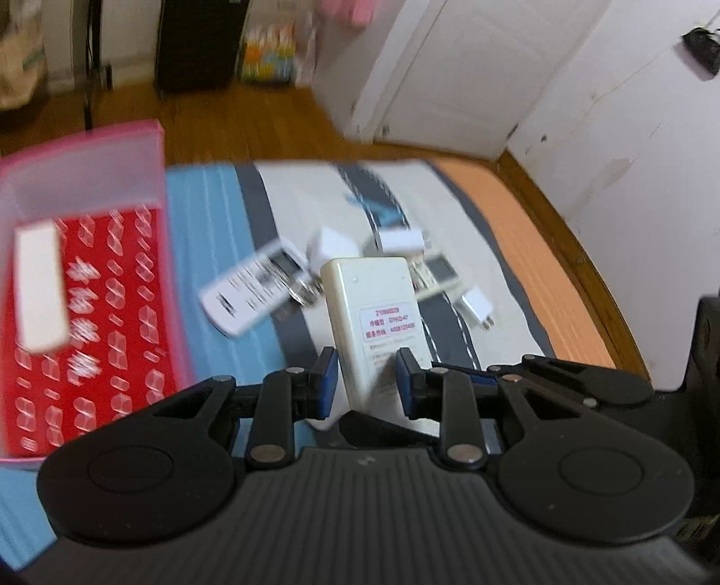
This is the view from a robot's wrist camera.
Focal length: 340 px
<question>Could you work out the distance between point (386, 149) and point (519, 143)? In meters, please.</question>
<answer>0.831</answer>
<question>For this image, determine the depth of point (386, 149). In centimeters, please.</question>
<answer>142.8</answer>
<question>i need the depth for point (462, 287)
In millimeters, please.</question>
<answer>432</answer>
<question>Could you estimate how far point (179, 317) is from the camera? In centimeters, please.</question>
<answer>28.1</answer>
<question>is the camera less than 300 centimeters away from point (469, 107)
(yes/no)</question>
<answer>Yes</answer>
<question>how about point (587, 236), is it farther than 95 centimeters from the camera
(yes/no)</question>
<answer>Yes</answer>
